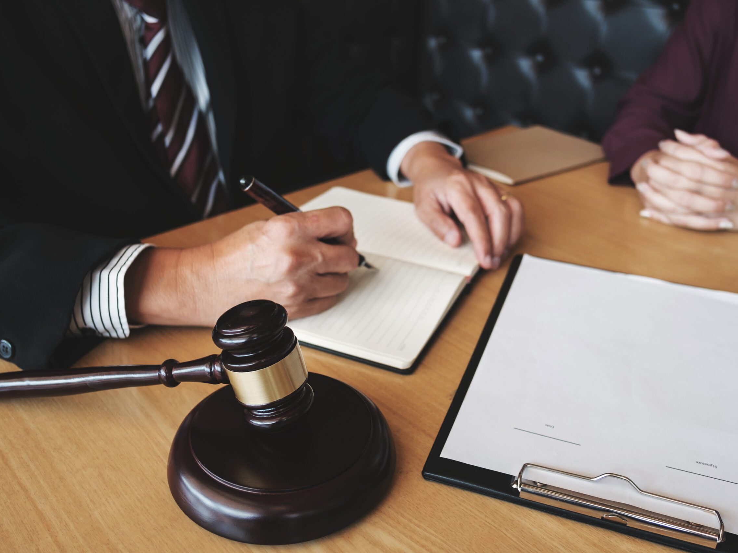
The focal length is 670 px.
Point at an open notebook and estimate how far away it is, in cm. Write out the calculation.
Pixel: (392, 289)
Edges: (367, 362), (411, 203)
Size in the image = √((411 - 367)² + (362 - 203)²) = 165 px
Real size ≈ 12.8 cm
Depth = focal length × real size / size in the image = 670 × 12.8 / 165 = 52.0 cm
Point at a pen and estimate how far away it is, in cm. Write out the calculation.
Pixel: (279, 206)
Edges: (239, 179), (375, 269)
Size in the image = √((375 - 239)² + (269 - 179)²) = 163 px
Real size ≈ 12.0 cm
Depth = focal length × real size / size in the image = 670 × 12.0 / 163 = 49.3 cm
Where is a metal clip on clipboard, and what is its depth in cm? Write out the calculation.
Pixel: (620, 509)
Edges: (514, 481), (723, 536)
Size in the image = √((723 - 514)² + (536 - 481)²) = 216 px
Real size ≈ 11.3 cm
Depth = focal length × real size / size in the image = 670 × 11.3 / 216 = 35.1 cm
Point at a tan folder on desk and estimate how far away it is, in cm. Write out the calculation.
Pixel: (529, 154)
Edges: (467, 157), (601, 149)
Size in the image = √((601 - 467)² + (157 - 149)²) = 134 px
Real size ≈ 16.5 cm
Depth = focal length × real size / size in the image = 670 × 16.5 / 134 = 82.5 cm
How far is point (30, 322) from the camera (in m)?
0.445
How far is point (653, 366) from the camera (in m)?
0.443
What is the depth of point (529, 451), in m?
0.383
